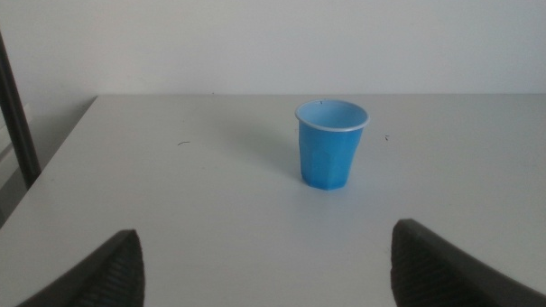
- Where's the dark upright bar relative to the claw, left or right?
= left
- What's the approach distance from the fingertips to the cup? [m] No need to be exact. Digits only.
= 0.25
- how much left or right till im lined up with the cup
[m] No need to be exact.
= right: 0.06
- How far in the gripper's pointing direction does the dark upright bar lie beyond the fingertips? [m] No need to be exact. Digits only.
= 0.29
